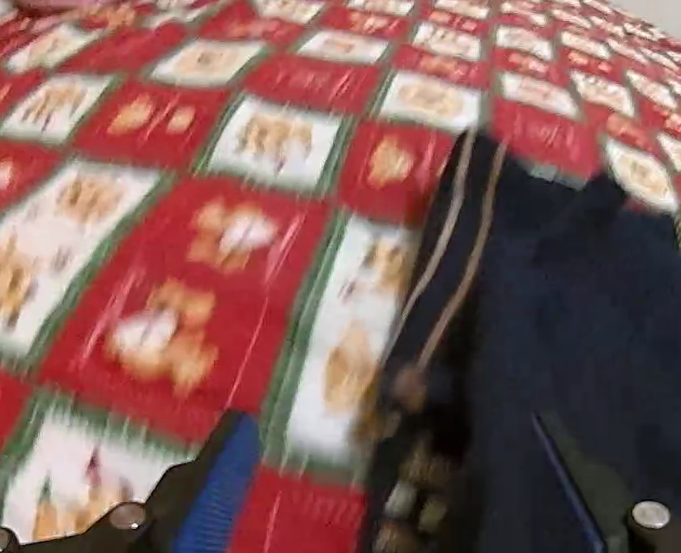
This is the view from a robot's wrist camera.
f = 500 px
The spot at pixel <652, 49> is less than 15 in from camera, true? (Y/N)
N

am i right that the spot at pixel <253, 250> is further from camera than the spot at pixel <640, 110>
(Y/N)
N

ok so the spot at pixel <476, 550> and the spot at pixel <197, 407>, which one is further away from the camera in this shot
the spot at pixel <197, 407>

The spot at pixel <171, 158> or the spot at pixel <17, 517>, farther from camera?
the spot at pixel <171, 158>

